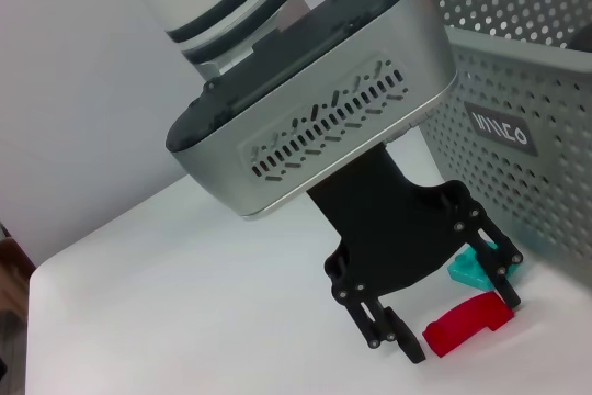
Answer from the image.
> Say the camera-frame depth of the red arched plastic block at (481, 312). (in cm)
36.6
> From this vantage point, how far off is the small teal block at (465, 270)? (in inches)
15.8
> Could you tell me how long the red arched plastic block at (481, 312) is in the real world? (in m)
0.047
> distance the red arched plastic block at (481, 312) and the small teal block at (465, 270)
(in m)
0.040
